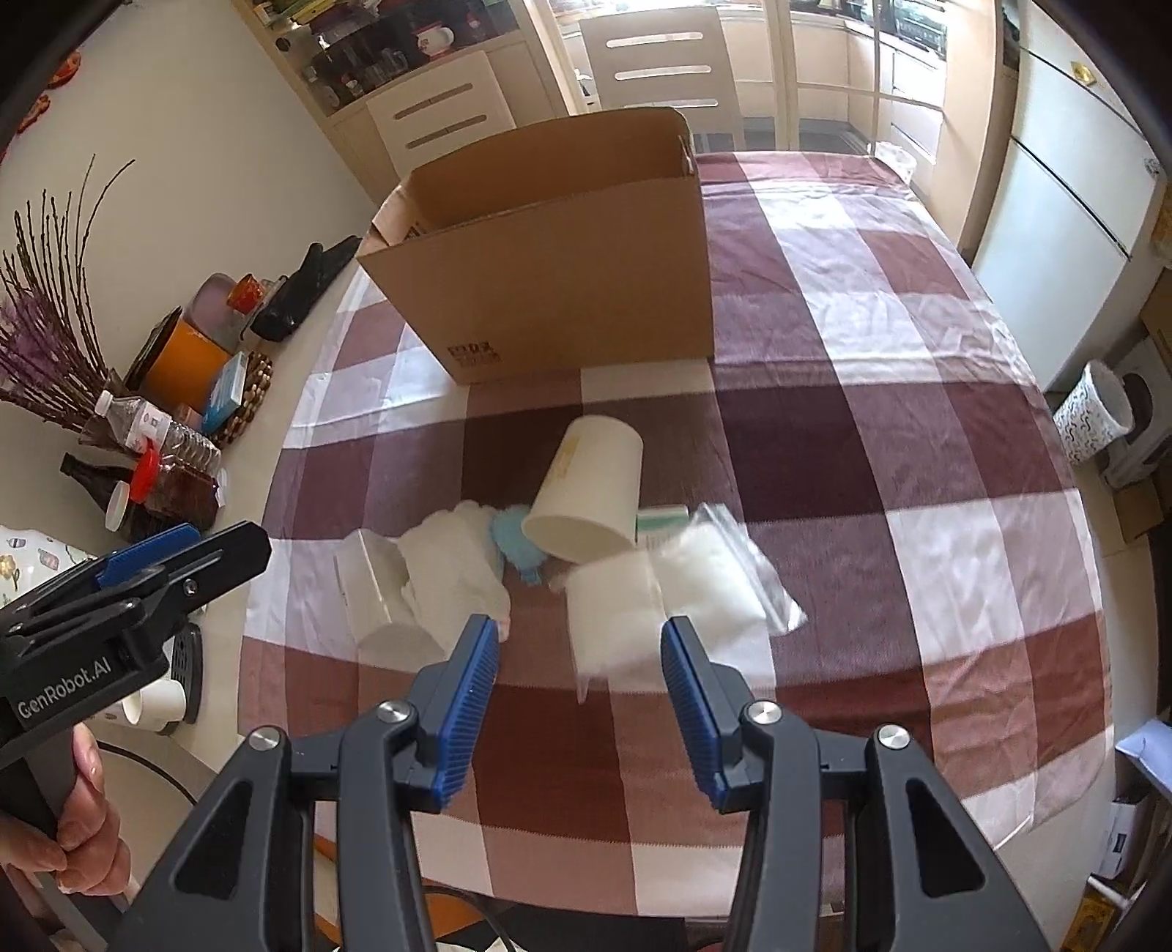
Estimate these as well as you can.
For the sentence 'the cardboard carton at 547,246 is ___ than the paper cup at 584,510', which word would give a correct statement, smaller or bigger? bigger
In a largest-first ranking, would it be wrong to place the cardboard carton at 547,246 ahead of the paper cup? no
